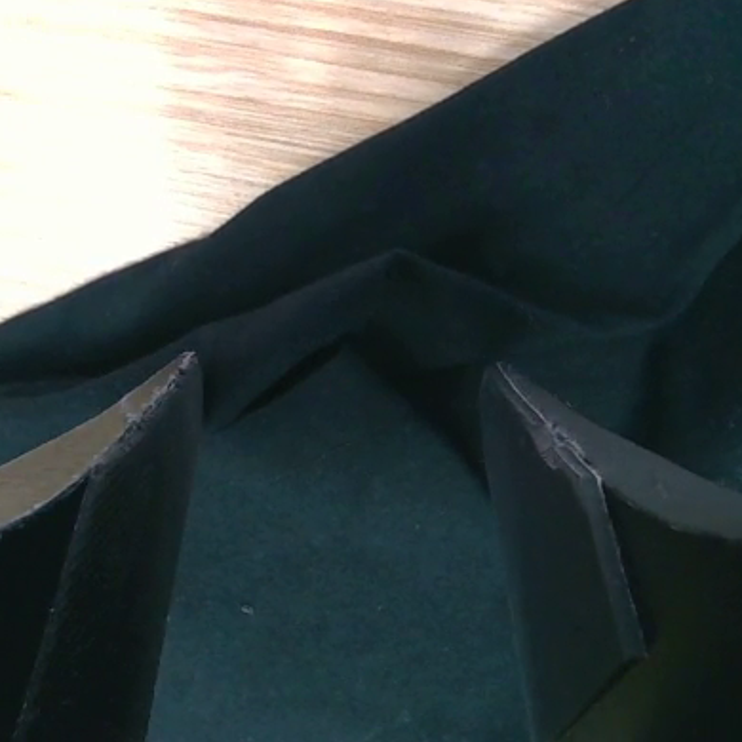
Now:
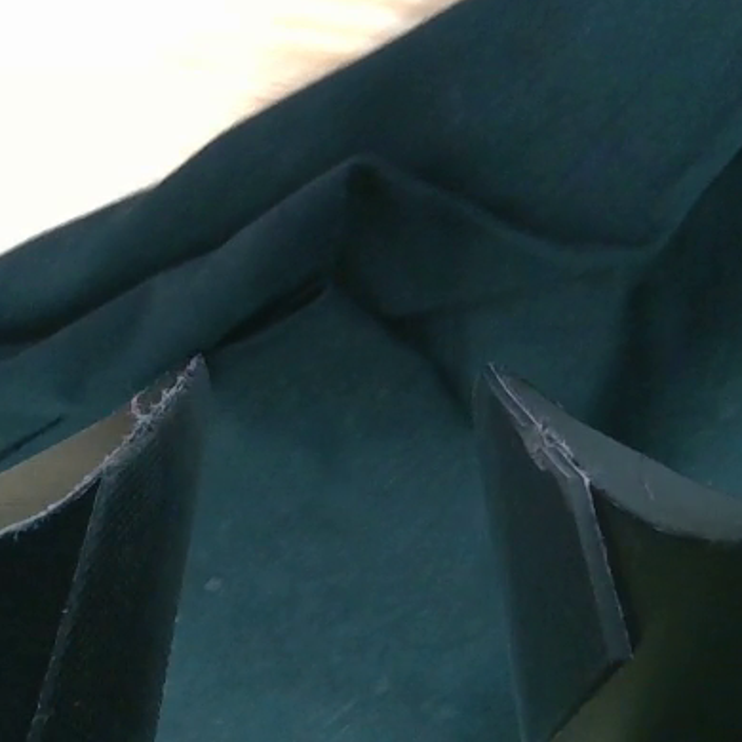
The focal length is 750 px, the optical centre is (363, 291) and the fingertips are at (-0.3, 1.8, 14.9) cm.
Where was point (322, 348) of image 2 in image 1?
[354, 394]
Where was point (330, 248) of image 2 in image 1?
[363, 302]
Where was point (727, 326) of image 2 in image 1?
out of view
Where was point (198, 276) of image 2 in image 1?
[243, 329]
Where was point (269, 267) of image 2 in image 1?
[305, 319]
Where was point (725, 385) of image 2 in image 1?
[739, 448]
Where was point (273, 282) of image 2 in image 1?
[311, 337]
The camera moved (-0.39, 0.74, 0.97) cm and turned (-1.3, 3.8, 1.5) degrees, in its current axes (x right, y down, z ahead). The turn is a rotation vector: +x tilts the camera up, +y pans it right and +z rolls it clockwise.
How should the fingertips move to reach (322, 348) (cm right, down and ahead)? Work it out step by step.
Match in image 1: (354, 394)
Lens distortion: small
Without the rotation = (354, 394) rotated by (1.3, -3.8, -1.5) degrees = (307, 378)
Parallax in y = 378 − 348 = 30 px
Pixels from centre = 378 − 291 = 87 px
Depth = (focal length × move down − pixels from centre × move ahead) ÷ parallax = (750 × 0.74 − 87 × 0.97) ÷ 30 = (555 − 84.39) ÷ 30 = 470.61 ÷ 30 = 15.7 cm
Right of the camera = (x − centre x) × depth ÷ focal length = (322 − 363) × 15.7 ÷ 750 = -0.9 cm
Down from the camera = (y − centre y) × depth ÷ focal length = (348 − 291) × 15.7 ÷ 750 = 1.2 cm
Offset = (right, down, depth) − fingertips = (-0.9, 1.2, 15.7) − (-0.3, 1.8, 14.9) = (-0.6, -0.6, 0.8) cm
Between the fingers? maybe
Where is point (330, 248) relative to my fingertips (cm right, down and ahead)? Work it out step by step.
Match in image 1: (363, 302)
Lens distortion: small
Without the rotation = (363, 302) rotated by (1.3, -3.8, -1.5) degrees = (313, 286)
Parallax in y = 286 − 248 = 38 px
Pixels from centre = 286 − 291 = -5 px
Depth = (focal length × move down − pixels from centre × move ahead) ÷ parallax = (750 × 0.74 − (-5) × 0.97) ÷ 38 = (555 − (-4.85)) ÷ 38 = 559.85 ÷ 38 = 14.7 cm
Right of the camera = (x − centre x) × depth ÷ focal length = (330 − 363) × 14.7 ÷ 750 = -0.6 cm
Down from the camera = (y − centre y) × depth ÷ focal length = (248 − 291) × 14.7 ÷ 750 = -0.8 cm
Offset = (right, down, depth) − fingertips = (-0.6, -0.8, 14.7) − (-0.3, 1.8, 14.9) = (-0.3, -2.6, -0.2) cm
Between the fingers? no
